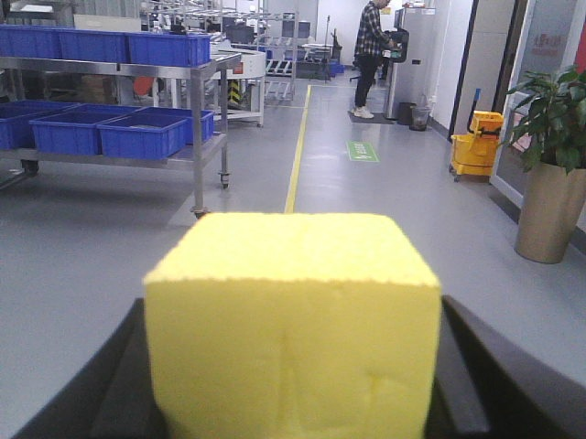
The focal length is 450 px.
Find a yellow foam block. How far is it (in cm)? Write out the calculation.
Position in the image: (293, 312)
Opposite edges: (146, 325), (439, 325)
Apparent size = 439 - 146 = 293 px
True size ≈ 5.0 cm
Distance = focal length · true size / apparent size = 450 · 5.0 / 293 = 7.7 cm
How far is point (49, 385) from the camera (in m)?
1.400
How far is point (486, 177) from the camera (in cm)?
370.4
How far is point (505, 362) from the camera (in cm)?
8.0
